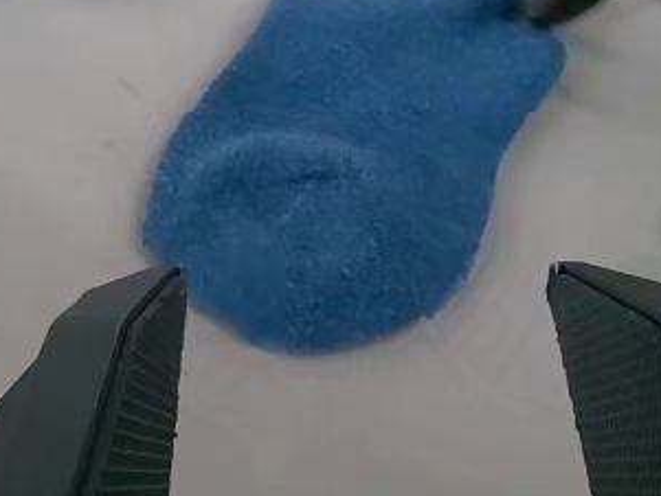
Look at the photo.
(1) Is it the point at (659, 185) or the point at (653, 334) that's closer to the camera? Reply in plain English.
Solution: In this photo, of the point at (659, 185) and the point at (653, 334), the one closer to the camera is the point at (653, 334).
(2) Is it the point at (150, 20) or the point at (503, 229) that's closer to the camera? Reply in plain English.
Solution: In this photo, of the point at (150, 20) and the point at (503, 229), the one closer to the camera is the point at (503, 229).
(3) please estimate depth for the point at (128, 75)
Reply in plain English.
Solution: The point at (128, 75) is at a depth of 0.235m.
